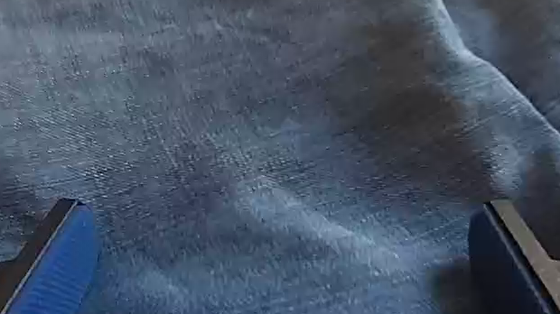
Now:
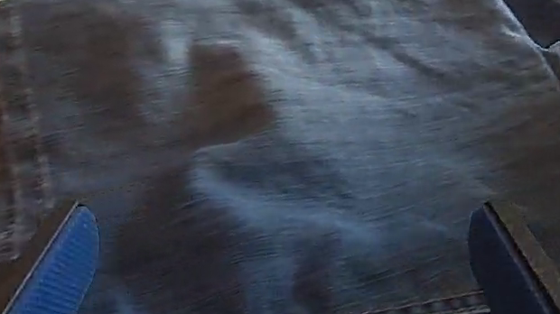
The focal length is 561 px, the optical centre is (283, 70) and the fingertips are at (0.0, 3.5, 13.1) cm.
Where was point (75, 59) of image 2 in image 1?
out of view
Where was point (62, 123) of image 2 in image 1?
out of view
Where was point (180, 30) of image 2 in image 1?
out of view
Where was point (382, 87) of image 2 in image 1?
[117, 17]
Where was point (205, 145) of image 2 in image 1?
out of view
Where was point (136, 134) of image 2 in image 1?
out of view
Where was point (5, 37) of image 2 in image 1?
out of view
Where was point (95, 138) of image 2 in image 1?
out of view
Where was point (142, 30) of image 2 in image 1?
out of view
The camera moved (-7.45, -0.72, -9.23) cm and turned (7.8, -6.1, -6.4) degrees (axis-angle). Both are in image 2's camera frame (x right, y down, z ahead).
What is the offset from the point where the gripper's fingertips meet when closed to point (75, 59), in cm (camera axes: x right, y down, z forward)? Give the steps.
In image 1: out of view, so can't triangulate
Depth by eye: about 22.0 cm
Right of the camera: about -8.6 cm
Down from the camera: about -0.5 cm
From the fingertips = (right, down, depth) - fingertips = (-8.6, -0.5, 22.0) - (0.0, 3.5, 13.1) = (-8.6, -4.0, 8.9) cm
If I closed now, would that point be between the fingertips? no
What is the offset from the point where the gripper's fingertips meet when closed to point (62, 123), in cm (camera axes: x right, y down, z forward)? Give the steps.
In image 1: out of view, so can't triangulate
Depth by eye: about 20.8 cm
Right of the camera: about -8.7 cm
Down from the camera: about 2.1 cm
From the fingertips = (right, down, depth) - fingertips = (-8.7, 2.1, 20.8) - (0.0, 3.5, 13.1) = (-8.7, -1.4, 7.7) cm
If I closed now, would that point be between the fingertips? no
